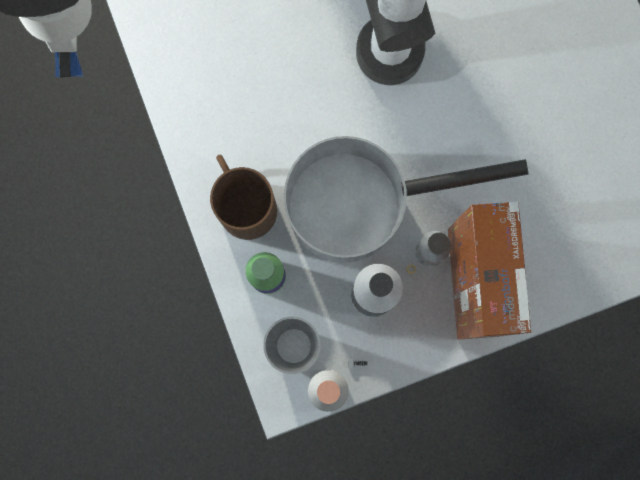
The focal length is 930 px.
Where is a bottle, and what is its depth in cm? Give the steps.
Pixel: (328, 390)
Opposite edges: (328, 370), (328, 411)
Span in pixels = 411 - 370 = 41 px
True span ≈ 5.4 cm
Depth = focal length * true span / span in pixels = 930 * 5.4 / 41 = 122.5 cm
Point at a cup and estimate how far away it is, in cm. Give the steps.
Pixel: (291, 345)
Opposite edges: (271, 365), (311, 325)
Span in pixels = sqrt((311 - 271)^2 + (365 - 325)^2) = 57 px
True span ≈ 7.9 cm
Depth = focal length * true span / span in pixels = 930 * 7.9 / 57 = 128.9 cm
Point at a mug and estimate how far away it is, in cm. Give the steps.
Pixel: (243, 201)
Opposite edges: (212, 188), (276, 217)
Span in pixels = sqrt((276 - 212)^2 + (217 - 188)^2) = 70 px
True span ≈ 9.8 cm
Depth = focal length * true span / span in pixels = 930 * 9.8 / 70 = 130.2 cm
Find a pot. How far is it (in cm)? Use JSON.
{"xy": [361, 195], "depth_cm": 137.4}
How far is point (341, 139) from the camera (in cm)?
129.8
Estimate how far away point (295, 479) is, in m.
2.173
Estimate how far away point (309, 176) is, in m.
1.377
